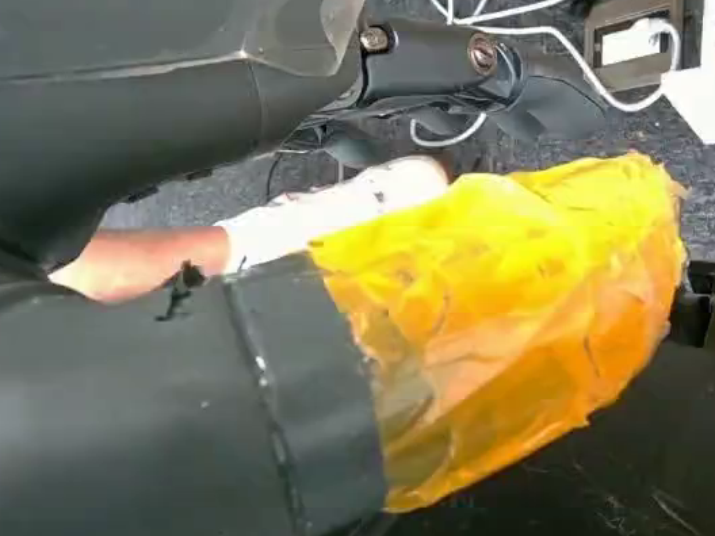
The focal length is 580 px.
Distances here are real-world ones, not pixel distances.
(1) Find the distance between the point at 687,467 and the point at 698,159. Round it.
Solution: Straight line: 58 cm.
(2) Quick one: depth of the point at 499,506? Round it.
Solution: I'd estimate 12 cm.
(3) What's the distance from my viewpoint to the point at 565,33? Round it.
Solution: Looks like 71 cm.
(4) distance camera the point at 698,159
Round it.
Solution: Estimated at 58 cm.
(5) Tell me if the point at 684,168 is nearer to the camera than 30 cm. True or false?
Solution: False.
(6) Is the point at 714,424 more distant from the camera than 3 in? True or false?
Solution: True.
